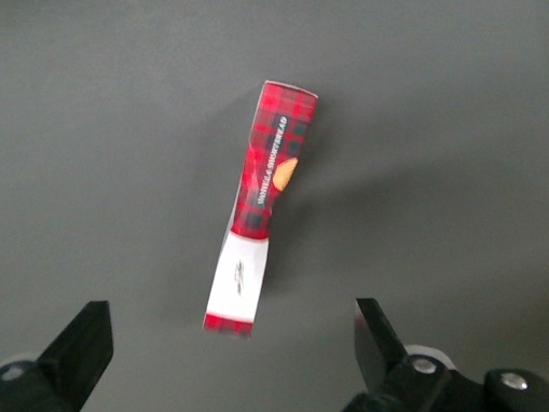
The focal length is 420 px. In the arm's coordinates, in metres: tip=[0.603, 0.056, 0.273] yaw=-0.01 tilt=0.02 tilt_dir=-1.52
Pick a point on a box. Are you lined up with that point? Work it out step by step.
Box: pixel (260, 206)
Spot straight below the gripper: (243, 196)
Offset right in the picture: about 0.013 m
Offset up in the picture: about -0.008 m
Picture right, in the arm's axes = (cos(yaw), sin(yaw)) = (cos(-0.01), sin(-0.01)) = (1.000, -0.010)
Picture up, in the arm's axes = (-sin(yaw), cos(yaw)) = (0.010, 1.000)
Move = offset right * picture right + offset up * picture up = 0.013 * (1.000, -0.010) + (-0.008) * (0.010, 1.000) = (0.013, -0.008) m
New position = tip + move = (0.603, 0.056) + (0.013, -0.008) = (0.616, 0.048) m
Length of the move = sqrt(0.013^2 + (-0.008)^2) = 0.015 m
Lined up (within 0.02 m)? 0.015 < 0.02, so yes
